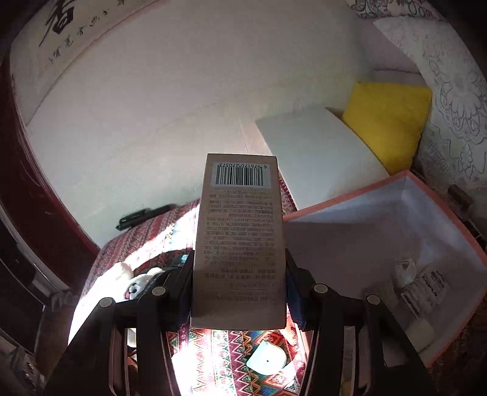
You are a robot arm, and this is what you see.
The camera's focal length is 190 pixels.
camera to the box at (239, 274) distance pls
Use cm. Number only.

9.1

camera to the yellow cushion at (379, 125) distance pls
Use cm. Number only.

42.8

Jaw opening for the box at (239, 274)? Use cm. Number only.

4.7

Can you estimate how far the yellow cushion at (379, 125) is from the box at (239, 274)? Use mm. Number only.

638

